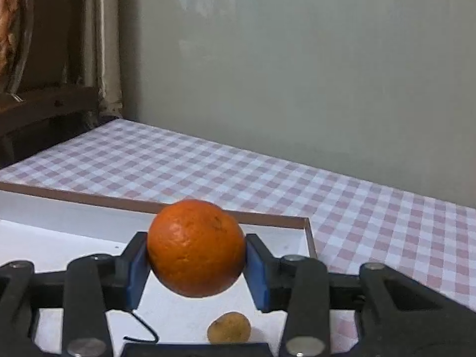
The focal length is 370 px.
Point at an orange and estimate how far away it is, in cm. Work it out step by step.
Location: (197, 248)
Edges: (147, 248), (245, 248)
Apparent size = 245 - 147 = 98 px
Real size ≈ 3.3 cm
Depth = focal length · real size / apparent size = 370 · 3.3 / 98 = 12.5 cm
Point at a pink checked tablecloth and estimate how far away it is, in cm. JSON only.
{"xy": [381, 214], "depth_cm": 37.7}
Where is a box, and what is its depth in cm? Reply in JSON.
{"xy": [47, 239], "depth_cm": 32.4}
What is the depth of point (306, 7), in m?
0.473
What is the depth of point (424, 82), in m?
0.407
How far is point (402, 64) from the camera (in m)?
0.419
